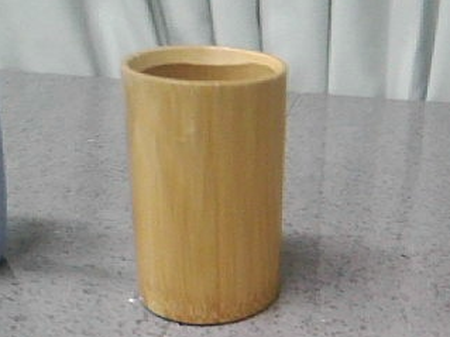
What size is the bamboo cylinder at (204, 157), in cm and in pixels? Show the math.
Actual size ≈ 14.8 cm
Opposite edges: (204, 47), (204, 323)
Apparent size = 323 - 47 = 276 px
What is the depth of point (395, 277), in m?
0.421
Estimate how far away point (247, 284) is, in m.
0.365
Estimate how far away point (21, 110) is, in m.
0.679
